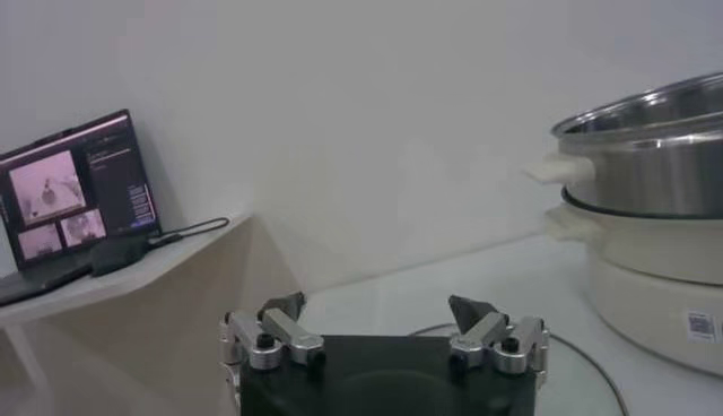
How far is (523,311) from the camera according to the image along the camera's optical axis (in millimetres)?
493

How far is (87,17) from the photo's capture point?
0.737 m

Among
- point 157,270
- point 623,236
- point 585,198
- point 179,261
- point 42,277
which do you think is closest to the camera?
point 623,236

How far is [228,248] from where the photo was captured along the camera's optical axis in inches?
31.41

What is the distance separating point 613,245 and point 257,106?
634 millimetres

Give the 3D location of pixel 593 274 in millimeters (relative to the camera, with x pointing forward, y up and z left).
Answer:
(410, -71, -256)

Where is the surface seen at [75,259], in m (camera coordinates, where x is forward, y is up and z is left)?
(0.675, -0.091, 0.529)

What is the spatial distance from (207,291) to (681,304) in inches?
31.79

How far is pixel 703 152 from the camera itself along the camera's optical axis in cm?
26.6

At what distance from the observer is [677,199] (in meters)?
0.288

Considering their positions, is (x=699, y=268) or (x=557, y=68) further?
(x=557, y=68)

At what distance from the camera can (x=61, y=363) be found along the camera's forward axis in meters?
0.902

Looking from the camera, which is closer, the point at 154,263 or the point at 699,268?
the point at 699,268

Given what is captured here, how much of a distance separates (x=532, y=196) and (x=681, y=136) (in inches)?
17.24

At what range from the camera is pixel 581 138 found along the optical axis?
347 millimetres

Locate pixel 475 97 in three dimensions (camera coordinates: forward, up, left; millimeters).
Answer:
(679, 204, -204)

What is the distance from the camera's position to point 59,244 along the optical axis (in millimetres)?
796

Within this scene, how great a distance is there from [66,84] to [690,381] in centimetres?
109.6

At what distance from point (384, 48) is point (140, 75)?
49.8cm

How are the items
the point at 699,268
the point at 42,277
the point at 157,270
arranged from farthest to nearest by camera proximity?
the point at 42,277, the point at 157,270, the point at 699,268

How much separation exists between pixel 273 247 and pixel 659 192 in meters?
0.656

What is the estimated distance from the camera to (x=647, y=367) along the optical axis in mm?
345

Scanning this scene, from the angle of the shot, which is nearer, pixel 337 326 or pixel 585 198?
pixel 585 198
